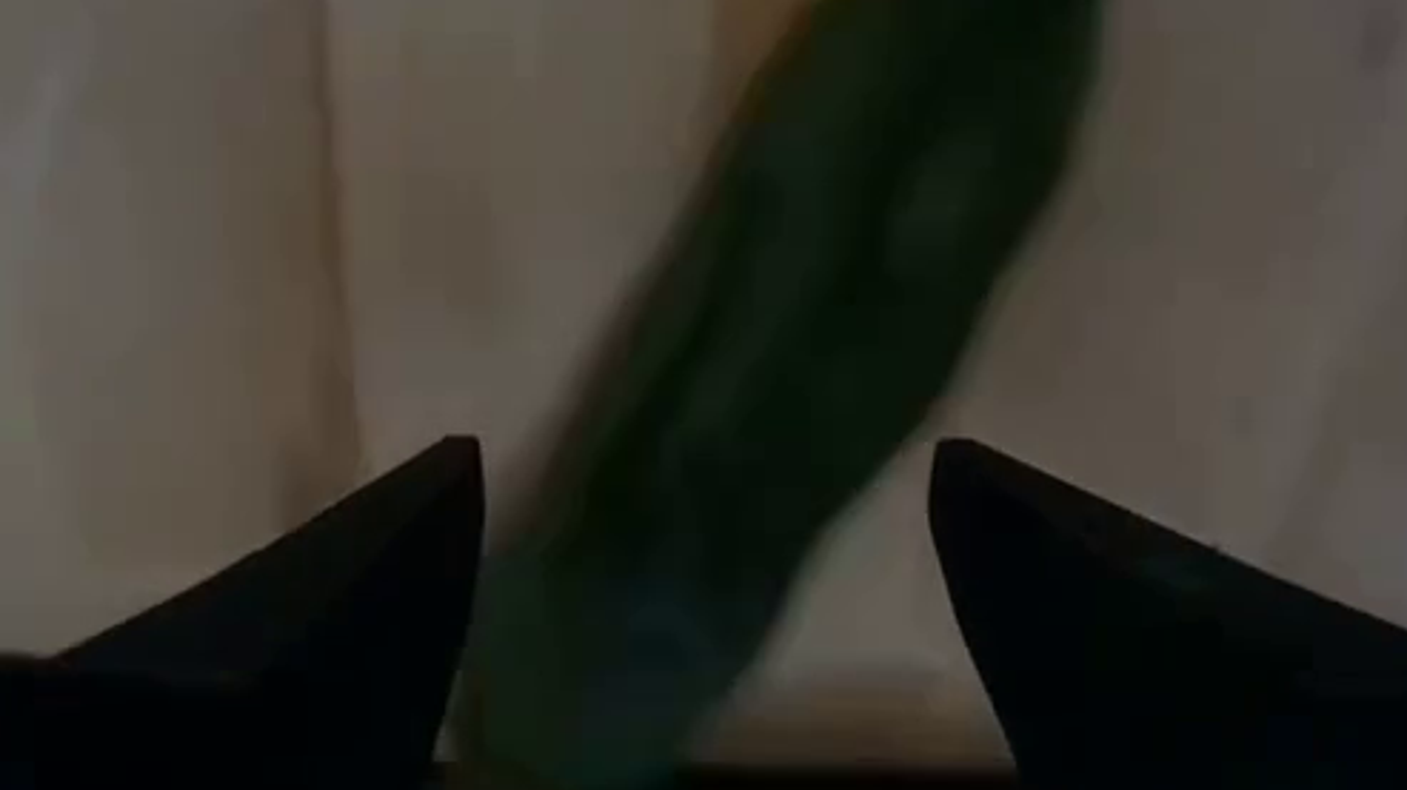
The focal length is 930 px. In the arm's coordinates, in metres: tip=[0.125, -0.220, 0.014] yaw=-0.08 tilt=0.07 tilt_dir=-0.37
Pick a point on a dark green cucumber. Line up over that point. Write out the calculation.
Dark green cucumber: at (860, 292)
Where the gripper would land: (696, 402)
Gap right in the image ≈ 0.022 m
Gap up in the image ≈ 0.017 m
Image right, in the arm's axes = (cos(yaw), sin(yaw)) = (cos(-0.08), sin(-0.08)) = (0.997, -0.080)
Image up, in the arm's axes = (-sin(yaw), cos(yaw)) = (0.080, 0.997)
Move = gap right · image right + gap up · image up = 0.022 · (0.997, -0.080) + 0.017 · (0.080, 0.997) = (0.023, 0.015) m
Goal = tip + move = (0.125, -0.220) + (0.023, 0.015) = (0.148, -0.205) m
Distance to move = √(0.023² + 0.015²) = 0.027 m
Lined up already (within 0.02 m)? 0.027 ≥ 0.02, so no
